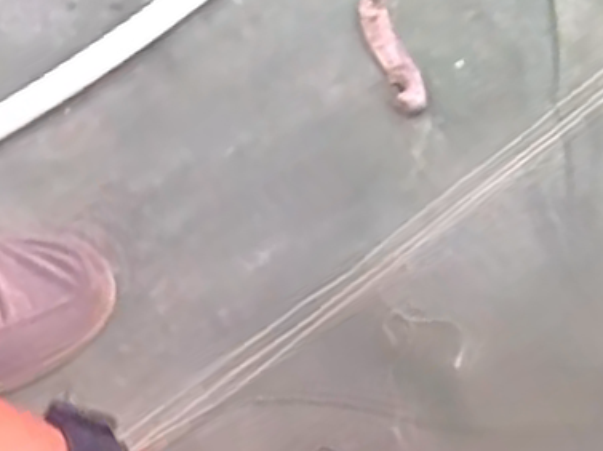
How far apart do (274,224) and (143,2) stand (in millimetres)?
189

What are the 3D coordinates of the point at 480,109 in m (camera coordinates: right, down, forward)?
(0.122, -0.079, 0.737)

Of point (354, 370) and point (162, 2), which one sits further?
point (162, 2)

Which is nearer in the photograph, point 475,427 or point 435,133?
point 475,427

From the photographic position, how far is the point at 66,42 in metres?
0.75

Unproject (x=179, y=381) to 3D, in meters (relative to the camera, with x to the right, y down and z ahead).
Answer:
(-0.077, 0.099, 0.681)

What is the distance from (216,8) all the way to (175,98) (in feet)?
0.24

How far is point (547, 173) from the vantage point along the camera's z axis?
0.72 m

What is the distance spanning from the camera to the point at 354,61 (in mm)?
740

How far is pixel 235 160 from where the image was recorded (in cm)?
72.2

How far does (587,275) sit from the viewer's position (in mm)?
690

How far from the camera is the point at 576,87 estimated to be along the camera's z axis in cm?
73.7

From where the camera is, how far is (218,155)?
725mm

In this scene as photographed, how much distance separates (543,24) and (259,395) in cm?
32.4

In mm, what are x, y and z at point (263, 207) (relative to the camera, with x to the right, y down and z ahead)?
(-25, -12, 711)

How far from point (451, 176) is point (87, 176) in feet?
0.80

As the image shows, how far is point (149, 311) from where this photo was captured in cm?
69.3

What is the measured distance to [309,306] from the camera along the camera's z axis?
689 mm

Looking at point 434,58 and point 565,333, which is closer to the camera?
point 565,333

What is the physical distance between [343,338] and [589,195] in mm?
189

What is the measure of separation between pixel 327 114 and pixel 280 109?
32mm
